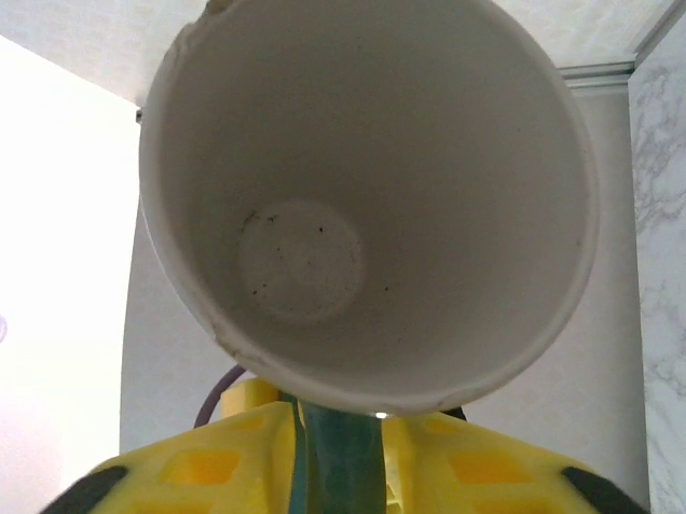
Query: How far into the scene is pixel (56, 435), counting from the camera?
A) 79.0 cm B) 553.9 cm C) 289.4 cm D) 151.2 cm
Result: A
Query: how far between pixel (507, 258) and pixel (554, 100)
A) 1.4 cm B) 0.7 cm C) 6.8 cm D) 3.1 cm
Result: D
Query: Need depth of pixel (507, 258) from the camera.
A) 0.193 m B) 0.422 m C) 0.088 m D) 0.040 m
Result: C
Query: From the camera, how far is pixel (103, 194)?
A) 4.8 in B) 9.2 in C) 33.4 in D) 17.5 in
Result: C
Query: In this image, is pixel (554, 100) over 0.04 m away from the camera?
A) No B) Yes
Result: B
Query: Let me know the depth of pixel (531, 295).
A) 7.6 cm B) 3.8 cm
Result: A
